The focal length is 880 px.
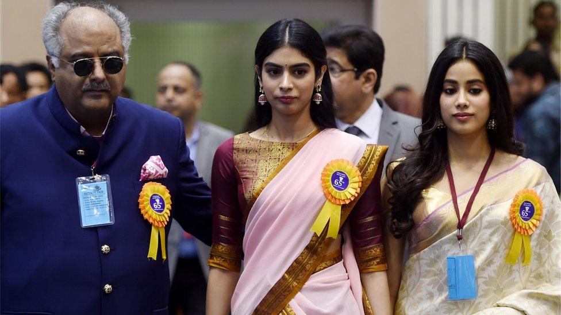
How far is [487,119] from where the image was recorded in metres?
3.58

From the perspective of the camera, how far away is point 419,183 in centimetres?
354

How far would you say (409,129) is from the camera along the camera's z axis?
4.65 metres

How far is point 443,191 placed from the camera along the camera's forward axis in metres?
3.53

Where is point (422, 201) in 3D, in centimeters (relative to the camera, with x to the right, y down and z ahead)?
(57, 18, 353)

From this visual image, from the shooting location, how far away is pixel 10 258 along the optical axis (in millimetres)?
3303

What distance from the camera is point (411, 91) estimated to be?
692cm

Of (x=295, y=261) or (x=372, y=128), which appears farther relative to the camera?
(x=372, y=128)

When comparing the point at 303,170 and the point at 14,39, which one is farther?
the point at 14,39

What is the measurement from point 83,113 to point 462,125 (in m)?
1.51

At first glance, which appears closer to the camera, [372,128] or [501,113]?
[501,113]

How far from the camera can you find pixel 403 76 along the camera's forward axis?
7.64 m

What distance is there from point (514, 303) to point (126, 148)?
165 cm

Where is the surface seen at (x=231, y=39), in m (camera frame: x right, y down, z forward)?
(-0.44, -1.06, 7.91)

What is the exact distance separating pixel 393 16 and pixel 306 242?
4.61 m

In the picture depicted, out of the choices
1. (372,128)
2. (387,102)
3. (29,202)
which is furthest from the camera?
(387,102)

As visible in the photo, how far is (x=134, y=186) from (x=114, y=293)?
0.43 metres

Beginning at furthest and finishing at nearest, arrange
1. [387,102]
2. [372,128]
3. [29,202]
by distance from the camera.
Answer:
1. [387,102]
2. [372,128]
3. [29,202]

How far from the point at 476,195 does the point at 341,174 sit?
1.81 feet

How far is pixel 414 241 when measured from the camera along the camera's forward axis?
3555mm

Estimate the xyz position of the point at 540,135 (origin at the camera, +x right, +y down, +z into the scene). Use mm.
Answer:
(1882, -162, 6348)

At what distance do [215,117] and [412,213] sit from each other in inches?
181

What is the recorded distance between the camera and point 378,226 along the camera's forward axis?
3484mm
